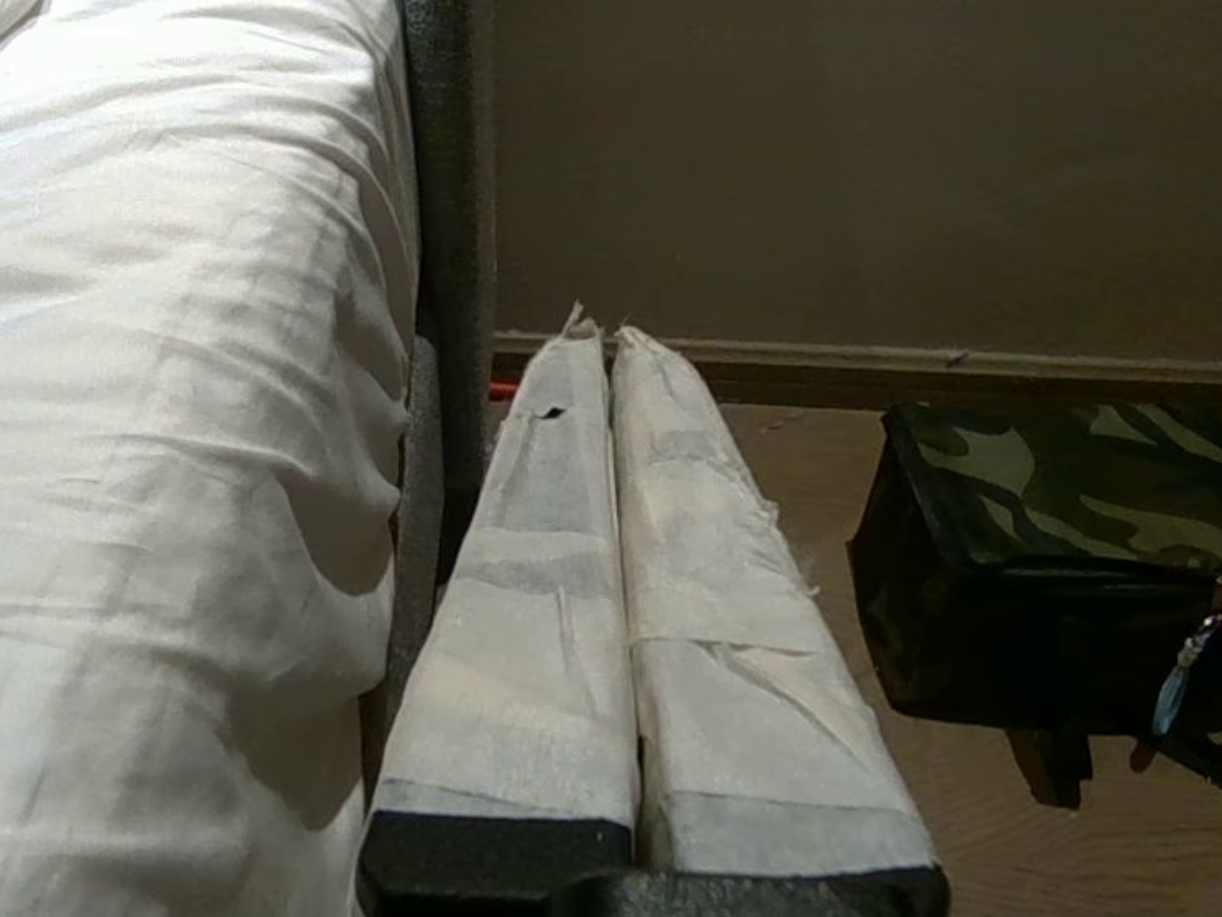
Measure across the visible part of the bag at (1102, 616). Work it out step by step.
True size ≈ 26.6 cm
Opposite edges: (1102, 406), (1102, 732)
Size in pixels = 732 − 406 = 326 px
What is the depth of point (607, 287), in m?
1.071
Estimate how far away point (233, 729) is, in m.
0.314
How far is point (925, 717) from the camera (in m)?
0.881
